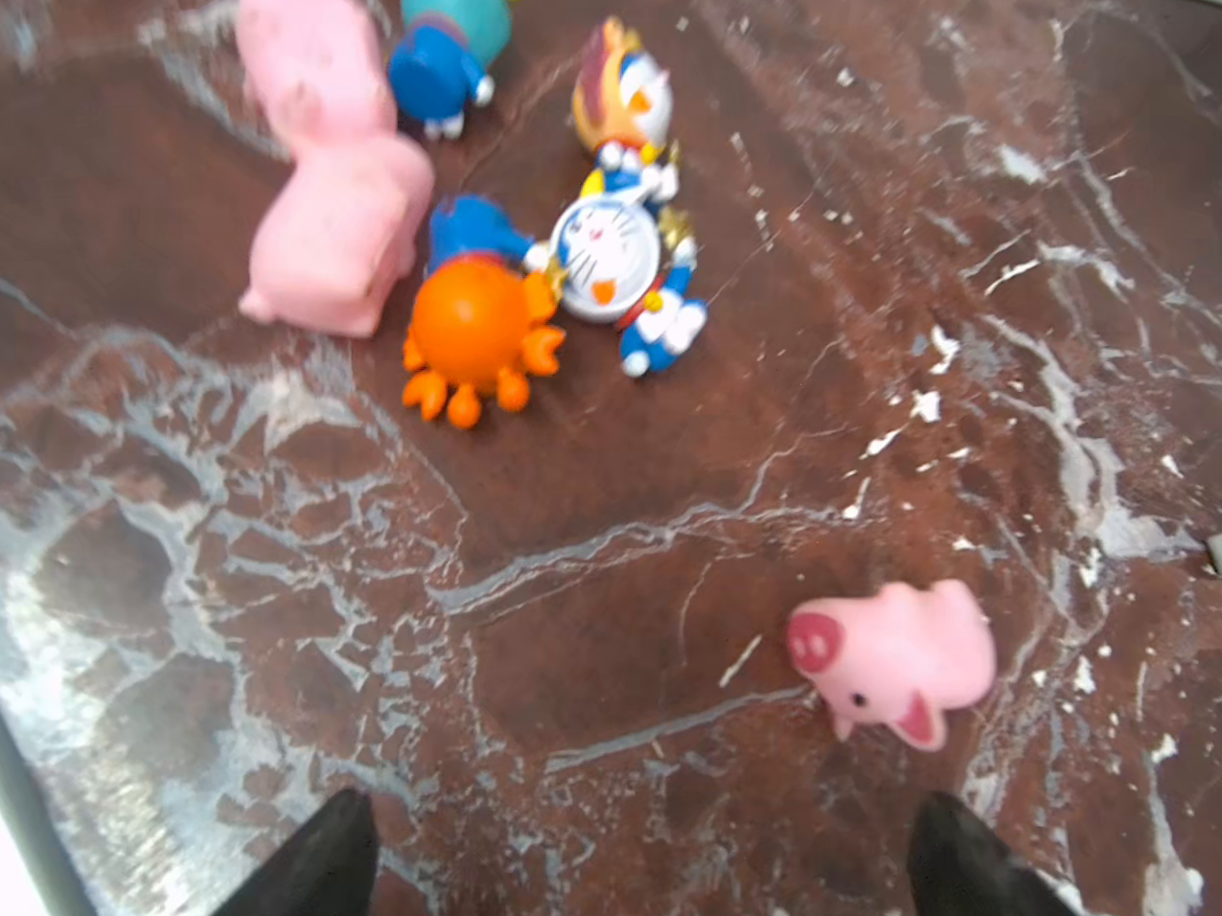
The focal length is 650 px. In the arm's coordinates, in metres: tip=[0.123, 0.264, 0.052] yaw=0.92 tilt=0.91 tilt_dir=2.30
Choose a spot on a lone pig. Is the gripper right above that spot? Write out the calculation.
Lone pig: pixel (894, 662)
Going straight down, the gripper lands at: (576, 801)
Error right in the picture: about 0.062 m
Error up in the picture: about 0.024 m
Picture right, in the arm's axes = (cos(yaw), sin(yaw)) = (cos(0.92), sin(0.92)) = (0.606, 0.796)
Picture up, in the arm's axes = (-sin(yaw), cos(yaw)) = (-0.796, 0.606)
Move = error right * picture right + error up * picture up = 0.062 * (0.606, 0.796) + 0.024 * (-0.796, 0.606) = (0.018, 0.064) m
New position = tip + move = (0.123, 0.264) + (0.018, 0.064) = (0.141, 0.328) m
Length of the move = sqrt(0.018^2 + 0.064^2) = 0.066 m
Lined up (within 0.02 m)? 0.066 >= 0.02, so no
